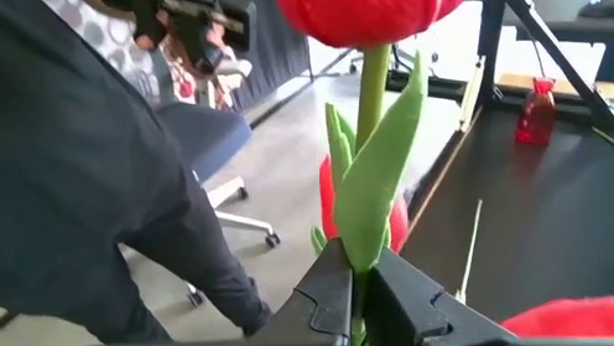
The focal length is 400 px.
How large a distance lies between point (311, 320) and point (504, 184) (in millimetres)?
660

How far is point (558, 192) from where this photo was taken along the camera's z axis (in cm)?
60.5

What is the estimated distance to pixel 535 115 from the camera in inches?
27.23

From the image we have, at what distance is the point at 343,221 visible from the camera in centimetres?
9.5

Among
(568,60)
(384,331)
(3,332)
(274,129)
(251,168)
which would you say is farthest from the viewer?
(274,129)

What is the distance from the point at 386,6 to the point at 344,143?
3.8cm

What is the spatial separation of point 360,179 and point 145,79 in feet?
6.231

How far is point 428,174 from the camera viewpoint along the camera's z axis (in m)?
0.685

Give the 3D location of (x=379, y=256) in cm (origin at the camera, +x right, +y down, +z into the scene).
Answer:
(1.7, 1.9, 9.1)

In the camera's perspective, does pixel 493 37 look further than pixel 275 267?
No

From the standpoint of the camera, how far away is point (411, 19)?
7.8cm

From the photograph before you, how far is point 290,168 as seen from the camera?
2.257m

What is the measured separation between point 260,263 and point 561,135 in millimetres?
1269

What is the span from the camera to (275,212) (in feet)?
6.442

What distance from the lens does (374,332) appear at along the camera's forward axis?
85 mm

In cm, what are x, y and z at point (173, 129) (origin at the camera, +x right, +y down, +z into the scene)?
(-51.4, -16.7, 159.6)

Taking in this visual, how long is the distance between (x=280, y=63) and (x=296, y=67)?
20.4cm

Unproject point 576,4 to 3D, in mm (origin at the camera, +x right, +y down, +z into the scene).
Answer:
(725, -454, 1055)

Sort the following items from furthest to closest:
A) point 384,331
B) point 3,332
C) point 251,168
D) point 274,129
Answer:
point 274,129, point 251,168, point 3,332, point 384,331

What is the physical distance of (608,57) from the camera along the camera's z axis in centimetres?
109.5

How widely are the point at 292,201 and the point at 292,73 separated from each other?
4.684 feet

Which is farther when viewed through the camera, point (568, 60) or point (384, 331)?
point (568, 60)

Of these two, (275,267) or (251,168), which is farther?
(251,168)
